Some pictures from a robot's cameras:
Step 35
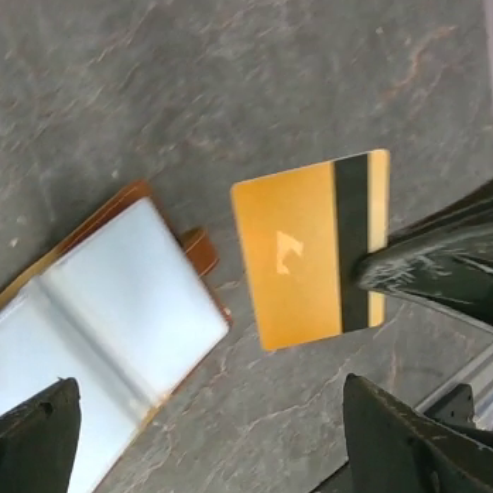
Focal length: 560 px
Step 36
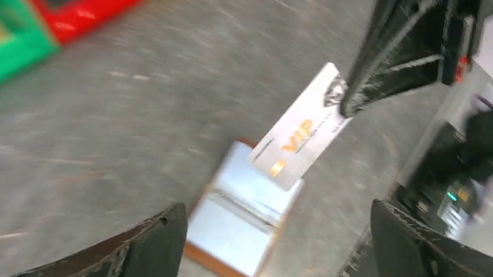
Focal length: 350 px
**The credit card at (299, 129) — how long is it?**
8.4 cm

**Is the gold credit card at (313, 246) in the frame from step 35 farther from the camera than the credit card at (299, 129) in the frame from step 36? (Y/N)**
N

